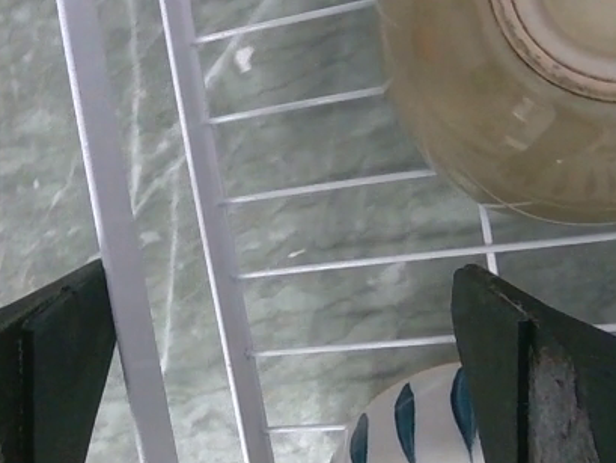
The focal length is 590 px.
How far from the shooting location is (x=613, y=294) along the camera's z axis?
0.212m

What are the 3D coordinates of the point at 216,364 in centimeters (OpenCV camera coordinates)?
(-4.0, 5.7, 25.8)

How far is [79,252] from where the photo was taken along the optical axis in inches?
10.62

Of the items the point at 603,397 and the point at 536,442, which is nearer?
the point at 603,397

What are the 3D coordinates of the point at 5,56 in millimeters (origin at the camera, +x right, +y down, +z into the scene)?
(-139, -80, 267)

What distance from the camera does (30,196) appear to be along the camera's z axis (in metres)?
0.273

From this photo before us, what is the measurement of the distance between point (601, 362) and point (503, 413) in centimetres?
3.6

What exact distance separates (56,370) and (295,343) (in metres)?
0.146

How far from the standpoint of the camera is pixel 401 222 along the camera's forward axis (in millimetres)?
229

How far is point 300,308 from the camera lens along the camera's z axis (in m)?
0.244

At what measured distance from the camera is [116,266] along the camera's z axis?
13.4 centimetres

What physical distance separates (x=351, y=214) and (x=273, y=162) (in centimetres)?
3.8

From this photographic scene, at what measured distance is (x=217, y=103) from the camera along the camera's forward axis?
0.243m

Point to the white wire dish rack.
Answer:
[91, 148]

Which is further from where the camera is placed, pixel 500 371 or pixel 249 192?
pixel 249 192

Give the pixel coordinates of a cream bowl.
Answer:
[586,26]

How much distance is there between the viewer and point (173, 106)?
24.8 cm

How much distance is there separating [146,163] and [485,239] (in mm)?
144

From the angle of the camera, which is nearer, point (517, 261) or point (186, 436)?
point (517, 261)
